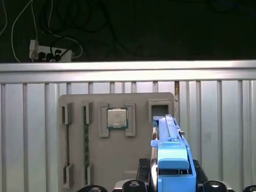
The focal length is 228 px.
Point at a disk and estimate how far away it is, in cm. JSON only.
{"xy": [168, 136], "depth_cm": 16.6}
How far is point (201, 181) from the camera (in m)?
0.126
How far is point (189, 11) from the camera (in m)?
1.262
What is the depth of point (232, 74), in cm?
42.7
